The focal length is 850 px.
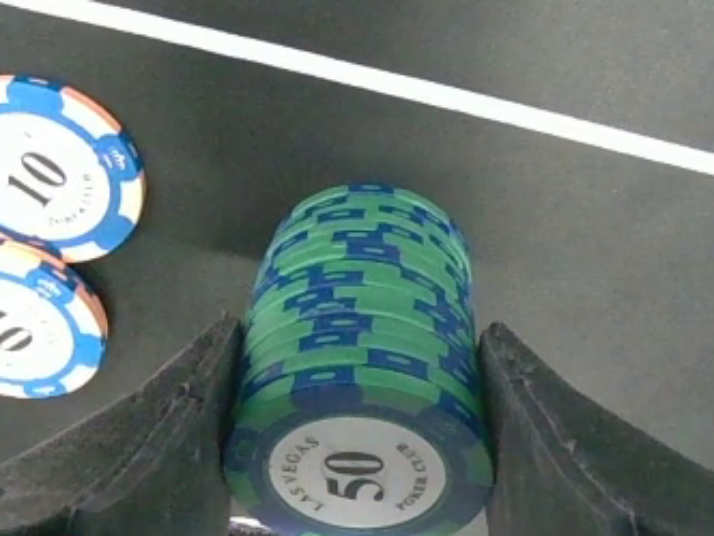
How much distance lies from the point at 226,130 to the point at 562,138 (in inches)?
2.36

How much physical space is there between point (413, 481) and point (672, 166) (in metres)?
0.074

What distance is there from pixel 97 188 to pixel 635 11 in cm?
10.0

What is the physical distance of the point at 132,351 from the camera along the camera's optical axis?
0.188 meters

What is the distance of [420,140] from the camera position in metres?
0.150

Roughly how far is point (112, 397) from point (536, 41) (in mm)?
126

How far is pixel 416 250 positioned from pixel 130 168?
0.055 m

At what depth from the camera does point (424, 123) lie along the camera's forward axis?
14.8cm

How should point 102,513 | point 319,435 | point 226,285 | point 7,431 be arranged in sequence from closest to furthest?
point 102,513, point 319,435, point 226,285, point 7,431

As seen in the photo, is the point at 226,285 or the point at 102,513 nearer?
the point at 102,513

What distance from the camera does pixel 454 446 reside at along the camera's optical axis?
0.117m

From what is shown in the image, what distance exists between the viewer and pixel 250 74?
14.4cm

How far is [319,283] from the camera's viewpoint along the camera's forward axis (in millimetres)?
130

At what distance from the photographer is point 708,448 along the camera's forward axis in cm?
19.6

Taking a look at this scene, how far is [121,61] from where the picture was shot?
0.145 metres

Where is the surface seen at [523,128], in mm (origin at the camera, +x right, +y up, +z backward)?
(29, 25, -147)

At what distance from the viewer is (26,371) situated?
180 mm

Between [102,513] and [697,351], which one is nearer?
[102,513]

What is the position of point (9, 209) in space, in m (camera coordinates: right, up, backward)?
(-0.067, 0.011, -0.162)

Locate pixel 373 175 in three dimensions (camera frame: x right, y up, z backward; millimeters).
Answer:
(3, 17, -156)

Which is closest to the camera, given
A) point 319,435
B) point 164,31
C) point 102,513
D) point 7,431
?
point 102,513

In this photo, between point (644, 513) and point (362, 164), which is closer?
point (644, 513)

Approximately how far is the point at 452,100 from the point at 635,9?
0.108ft
